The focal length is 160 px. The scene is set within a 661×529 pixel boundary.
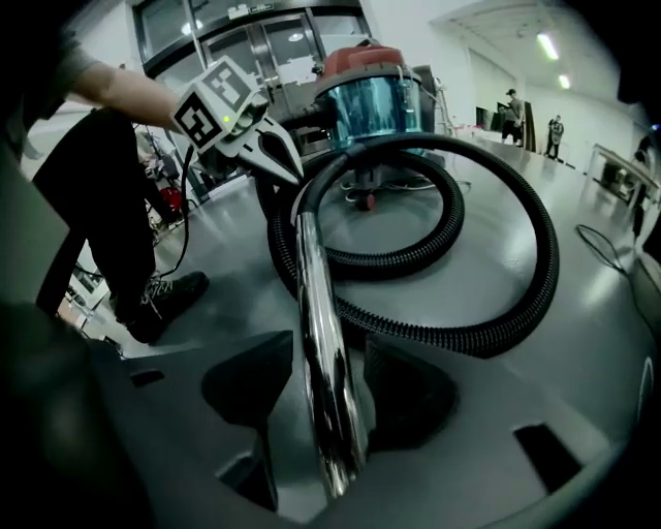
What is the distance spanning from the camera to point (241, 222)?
24.78 inches

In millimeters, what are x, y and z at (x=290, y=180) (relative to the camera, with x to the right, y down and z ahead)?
(-57, -125, 233)

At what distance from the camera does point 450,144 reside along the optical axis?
0.244 metres

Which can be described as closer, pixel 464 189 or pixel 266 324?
pixel 266 324

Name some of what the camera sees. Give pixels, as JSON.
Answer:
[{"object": "metal tube", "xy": [314, 300]}]

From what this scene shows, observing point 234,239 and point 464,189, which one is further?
point 234,239

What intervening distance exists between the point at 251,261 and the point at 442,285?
0.402 m

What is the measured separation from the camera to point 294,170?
240mm

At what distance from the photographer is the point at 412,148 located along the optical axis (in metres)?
0.285

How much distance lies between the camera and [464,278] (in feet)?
0.626

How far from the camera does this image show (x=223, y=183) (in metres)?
2.190

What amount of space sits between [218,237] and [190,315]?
403 millimetres

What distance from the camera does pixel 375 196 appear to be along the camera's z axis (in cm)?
45.6

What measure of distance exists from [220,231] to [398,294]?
2.442ft

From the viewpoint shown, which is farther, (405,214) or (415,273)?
(405,214)

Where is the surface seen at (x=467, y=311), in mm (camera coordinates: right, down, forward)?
(185, 70, 157)

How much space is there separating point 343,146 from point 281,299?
1.414ft

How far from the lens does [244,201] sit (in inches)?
36.45
